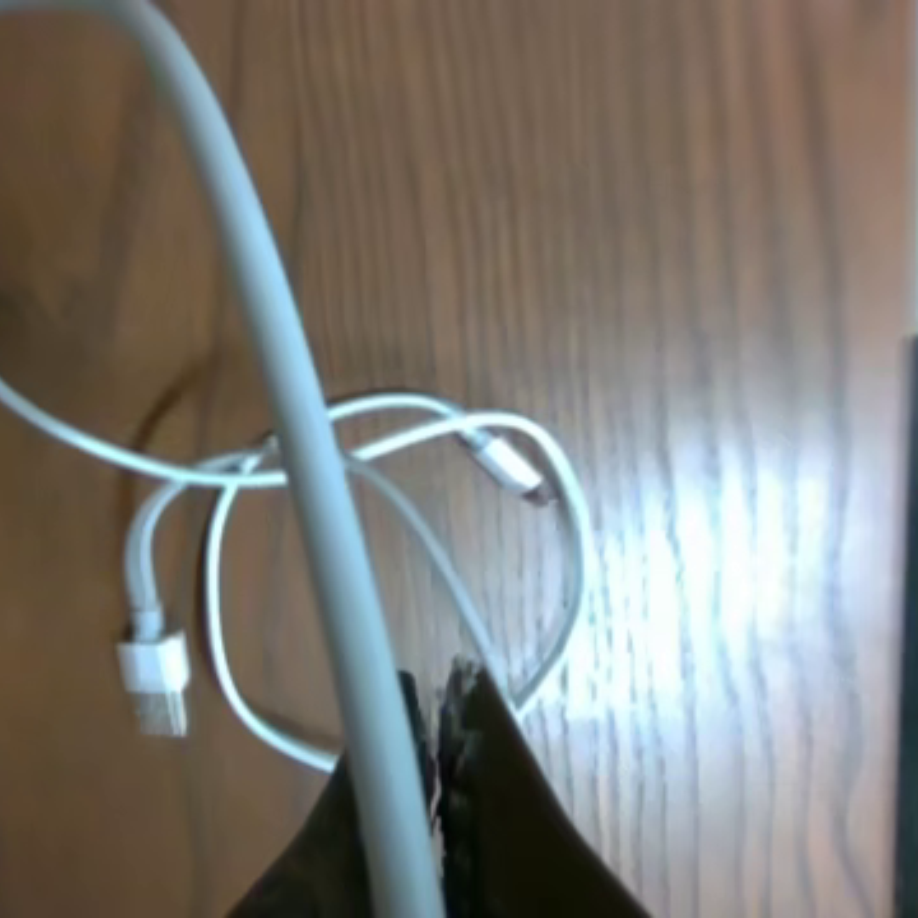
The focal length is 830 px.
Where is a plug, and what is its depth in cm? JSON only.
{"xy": [156, 671], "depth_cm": 21.5}
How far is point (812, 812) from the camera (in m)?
0.262
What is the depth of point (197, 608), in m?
0.216
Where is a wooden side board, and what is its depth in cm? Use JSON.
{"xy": [587, 182], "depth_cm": 21.8}
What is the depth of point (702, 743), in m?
0.250
